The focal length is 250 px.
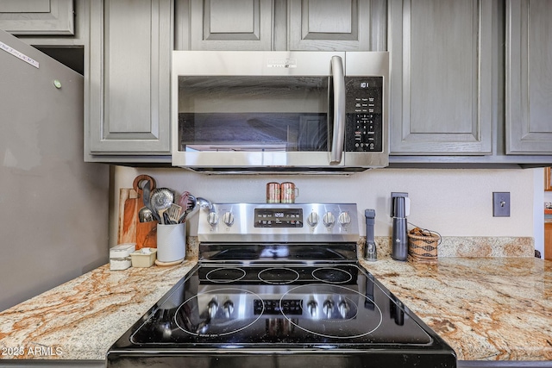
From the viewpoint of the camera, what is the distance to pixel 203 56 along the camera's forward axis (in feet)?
2.95

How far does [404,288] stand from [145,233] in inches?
44.2

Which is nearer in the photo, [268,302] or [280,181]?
[268,302]

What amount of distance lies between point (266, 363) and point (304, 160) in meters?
0.60

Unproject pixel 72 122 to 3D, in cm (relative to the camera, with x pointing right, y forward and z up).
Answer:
(-79, 98, 24)

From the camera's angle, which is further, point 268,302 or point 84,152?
point 84,152

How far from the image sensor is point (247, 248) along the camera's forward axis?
1.15 m

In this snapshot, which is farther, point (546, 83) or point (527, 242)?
point (527, 242)

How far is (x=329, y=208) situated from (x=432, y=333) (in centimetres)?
62

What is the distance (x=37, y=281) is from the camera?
33.3 inches

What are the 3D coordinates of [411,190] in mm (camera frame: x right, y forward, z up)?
(679, 1271, -30)

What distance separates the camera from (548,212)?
12.4ft

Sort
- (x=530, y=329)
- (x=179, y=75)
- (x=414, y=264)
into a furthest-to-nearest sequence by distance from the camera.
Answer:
(x=414, y=264) > (x=179, y=75) > (x=530, y=329)

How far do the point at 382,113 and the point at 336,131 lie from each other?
0.20 m

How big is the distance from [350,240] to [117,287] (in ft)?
3.04

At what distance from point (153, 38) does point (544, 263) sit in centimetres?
190

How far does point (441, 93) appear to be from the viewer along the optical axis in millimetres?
944

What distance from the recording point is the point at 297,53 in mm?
899

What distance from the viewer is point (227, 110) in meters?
0.91

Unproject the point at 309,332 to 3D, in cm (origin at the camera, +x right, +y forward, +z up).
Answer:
(8, 61, -36)

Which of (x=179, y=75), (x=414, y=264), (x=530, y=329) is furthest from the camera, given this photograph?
(x=414, y=264)

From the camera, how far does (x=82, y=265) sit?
1.04 meters

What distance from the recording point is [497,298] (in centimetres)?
78
